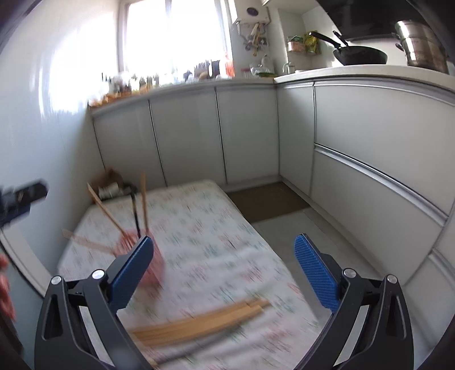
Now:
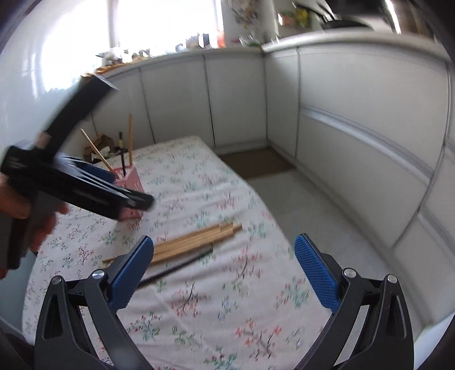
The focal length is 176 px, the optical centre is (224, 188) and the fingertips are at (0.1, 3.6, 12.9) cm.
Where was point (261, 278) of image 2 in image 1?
[291, 353]
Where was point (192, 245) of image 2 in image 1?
[221, 323]
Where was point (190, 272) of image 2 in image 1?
[221, 350]
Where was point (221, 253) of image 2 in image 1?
[251, 331]
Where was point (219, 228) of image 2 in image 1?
[248, 306]
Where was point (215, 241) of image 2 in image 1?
[244, 319]
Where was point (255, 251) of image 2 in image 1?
[285, 329]
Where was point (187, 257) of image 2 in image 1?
[216, 334]
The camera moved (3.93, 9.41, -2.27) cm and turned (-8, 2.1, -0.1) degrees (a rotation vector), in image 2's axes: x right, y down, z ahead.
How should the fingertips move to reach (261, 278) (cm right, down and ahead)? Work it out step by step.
Match in image 1: (291, 353)
Lens distortion: too large to triangulate
Estimated depth ≈ 21.7 cm
Right of the camera ≈ 5.2 cm
Down from the camera ≈ 12.6 cm
From the fingertips = (right, down, depth) - fingertips = (5.2, 12.6, 21.7) - (0.1, 3.6, 12.9) = (5.1, 9.0, 8.8) cm
Between the fingers? no
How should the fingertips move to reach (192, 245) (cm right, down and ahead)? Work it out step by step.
Match in image 1: (221, 323)
Lens distortion: too large to triangulate
Estimated depth ≈ 27.8 cm
Right of the camera ≈ -5.3 cm
Down from the camera ≈ 9.5 cm
From the fingertips = (right, down, depth) - fingertips = (-5.3, 9.5, 27.8) - (0.1, 3.6, 12.9) = (-5.4, 5.9, 14.9) cm
Between the fingers? no
